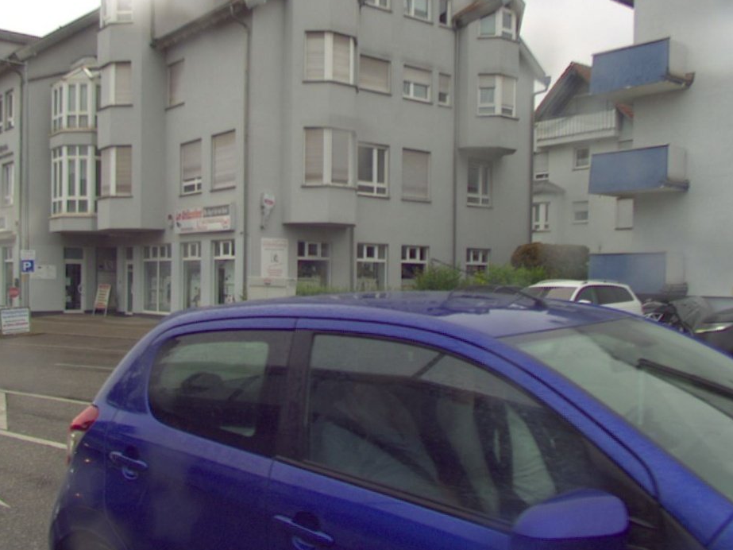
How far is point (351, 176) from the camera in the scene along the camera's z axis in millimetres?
24442

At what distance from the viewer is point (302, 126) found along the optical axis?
23.5 meters

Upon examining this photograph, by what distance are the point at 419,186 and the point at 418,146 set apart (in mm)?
1334

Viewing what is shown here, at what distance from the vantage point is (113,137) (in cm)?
2620

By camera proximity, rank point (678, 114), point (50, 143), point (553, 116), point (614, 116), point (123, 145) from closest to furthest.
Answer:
point (678, 114)
point (123, 145)
point (50, 143)
point (614, 116)
point (553, 116)

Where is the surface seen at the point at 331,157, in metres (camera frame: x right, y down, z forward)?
(-1.07, -3.39, 23.65)

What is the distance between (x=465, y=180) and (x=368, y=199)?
195 inches

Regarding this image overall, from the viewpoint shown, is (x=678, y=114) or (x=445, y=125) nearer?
(x=678, y=114)

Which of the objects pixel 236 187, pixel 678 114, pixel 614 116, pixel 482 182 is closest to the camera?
pixel 678 114

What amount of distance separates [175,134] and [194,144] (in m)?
1.20

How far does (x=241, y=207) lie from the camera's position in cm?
2337

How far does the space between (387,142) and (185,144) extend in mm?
6756

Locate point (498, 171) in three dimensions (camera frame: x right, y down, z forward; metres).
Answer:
(4.91, -3.80, 30.76)

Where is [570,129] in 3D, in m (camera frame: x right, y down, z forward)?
(10.26, -7.15, 41.87)

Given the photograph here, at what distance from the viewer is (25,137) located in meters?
28.6

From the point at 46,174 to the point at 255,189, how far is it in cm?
1081

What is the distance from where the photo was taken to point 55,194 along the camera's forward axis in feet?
92.1

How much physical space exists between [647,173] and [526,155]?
11.0 metres

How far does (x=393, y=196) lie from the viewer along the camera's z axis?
27.1m

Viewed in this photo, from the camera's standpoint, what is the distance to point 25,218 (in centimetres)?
2857

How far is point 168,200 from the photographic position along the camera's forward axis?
26.7m

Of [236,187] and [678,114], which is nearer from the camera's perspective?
[678,114]

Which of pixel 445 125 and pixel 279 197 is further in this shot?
pixel 445 125
